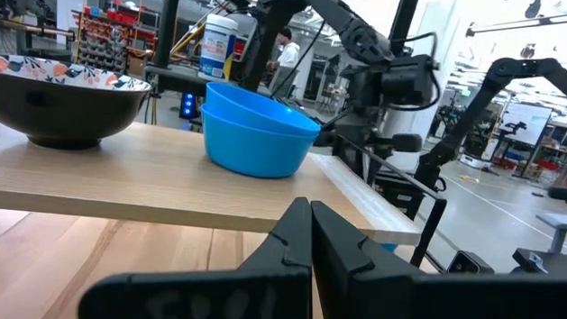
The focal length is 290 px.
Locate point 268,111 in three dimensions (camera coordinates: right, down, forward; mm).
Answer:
(-18, -57, 346)

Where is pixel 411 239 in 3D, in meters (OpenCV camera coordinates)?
(0.110, 0.069, 0.249)

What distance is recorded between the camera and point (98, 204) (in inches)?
6.99

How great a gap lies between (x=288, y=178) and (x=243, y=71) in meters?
0.478

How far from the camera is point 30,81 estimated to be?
189 mm

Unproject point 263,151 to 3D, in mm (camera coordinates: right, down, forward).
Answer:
(-18, -7, 263)

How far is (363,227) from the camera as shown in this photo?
231mm

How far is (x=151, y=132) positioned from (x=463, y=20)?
107.37 inches

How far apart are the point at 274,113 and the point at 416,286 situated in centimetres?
31.6

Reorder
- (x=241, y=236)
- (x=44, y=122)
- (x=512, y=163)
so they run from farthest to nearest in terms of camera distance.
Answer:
(x=512, y=163) → (x=241, y=236) → (x=44, y=122)

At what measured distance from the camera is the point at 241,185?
25.1 cm

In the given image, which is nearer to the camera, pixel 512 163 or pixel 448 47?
pixel 448 47

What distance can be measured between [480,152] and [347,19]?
13.470 ft

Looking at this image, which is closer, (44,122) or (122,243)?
(44,122)

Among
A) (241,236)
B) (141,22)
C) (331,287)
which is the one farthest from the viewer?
(141,22)

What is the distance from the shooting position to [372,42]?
48.0cm

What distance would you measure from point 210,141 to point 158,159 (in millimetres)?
49

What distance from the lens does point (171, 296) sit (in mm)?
36

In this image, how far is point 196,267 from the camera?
345mm

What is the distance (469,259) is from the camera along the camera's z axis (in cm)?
51.1

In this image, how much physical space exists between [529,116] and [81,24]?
17.356 feet

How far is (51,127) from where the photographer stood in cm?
20.8

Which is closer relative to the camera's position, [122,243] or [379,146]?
[122,243]
